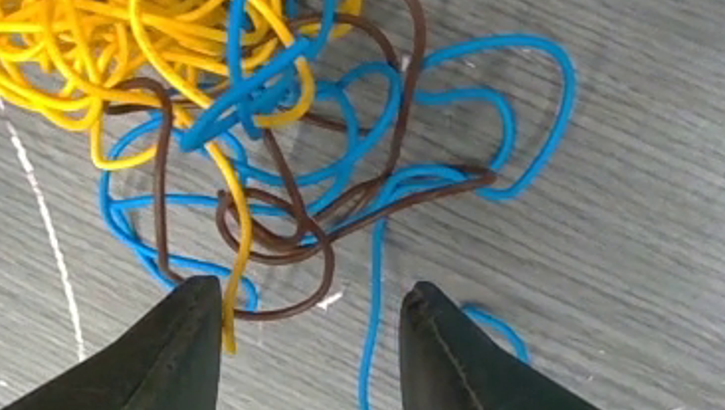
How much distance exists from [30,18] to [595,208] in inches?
4.58

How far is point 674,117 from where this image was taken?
0.170m

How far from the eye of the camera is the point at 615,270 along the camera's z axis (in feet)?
0.597

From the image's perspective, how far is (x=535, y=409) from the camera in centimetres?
8.9

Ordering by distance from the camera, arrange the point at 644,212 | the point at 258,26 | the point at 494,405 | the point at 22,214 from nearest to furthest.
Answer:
the point at 494,405
the point at 258,26
the point at 644,212
the point at 22,214

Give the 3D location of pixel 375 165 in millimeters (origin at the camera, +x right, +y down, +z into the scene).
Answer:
(3, -9, 186)

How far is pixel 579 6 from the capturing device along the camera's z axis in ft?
0.552

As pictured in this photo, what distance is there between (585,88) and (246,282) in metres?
0.087

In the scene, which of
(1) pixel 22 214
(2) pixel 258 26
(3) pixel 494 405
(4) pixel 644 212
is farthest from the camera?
(1) pixel 22 214

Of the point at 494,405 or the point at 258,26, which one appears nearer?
the point at 494,405

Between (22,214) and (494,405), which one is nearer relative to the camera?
(494,405)

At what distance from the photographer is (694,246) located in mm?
177

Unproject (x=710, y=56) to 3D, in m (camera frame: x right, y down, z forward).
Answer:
(0.066, -0.028, 0.166)

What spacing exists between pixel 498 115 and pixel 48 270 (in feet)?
0.391

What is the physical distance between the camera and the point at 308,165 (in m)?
0.190

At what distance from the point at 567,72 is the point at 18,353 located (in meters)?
0.158

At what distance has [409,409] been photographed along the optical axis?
0.131m

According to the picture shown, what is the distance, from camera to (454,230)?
0.187 meters

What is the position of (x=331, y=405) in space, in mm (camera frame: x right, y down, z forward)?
(-8, 48, 207)

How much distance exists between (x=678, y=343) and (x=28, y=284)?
157 millimetres

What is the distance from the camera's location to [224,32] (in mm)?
150

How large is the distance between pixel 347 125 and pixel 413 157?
0.051 feet

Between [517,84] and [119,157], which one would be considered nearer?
[517,84]
